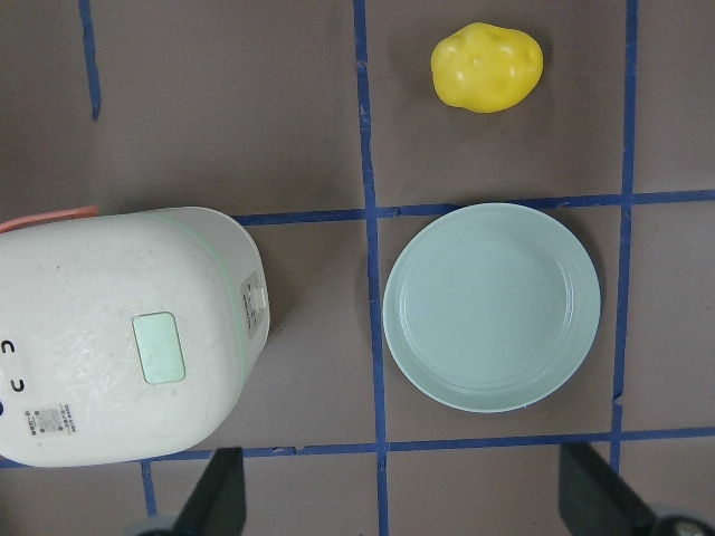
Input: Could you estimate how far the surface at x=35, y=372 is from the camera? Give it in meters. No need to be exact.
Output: 0.32
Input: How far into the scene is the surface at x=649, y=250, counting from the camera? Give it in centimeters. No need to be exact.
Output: 49
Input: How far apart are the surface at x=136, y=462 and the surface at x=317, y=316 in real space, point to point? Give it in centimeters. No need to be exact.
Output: 25
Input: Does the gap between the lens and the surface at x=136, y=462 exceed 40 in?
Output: no
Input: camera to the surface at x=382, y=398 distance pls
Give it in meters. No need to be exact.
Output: 0.52
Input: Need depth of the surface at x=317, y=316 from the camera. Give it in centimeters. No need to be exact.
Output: 51
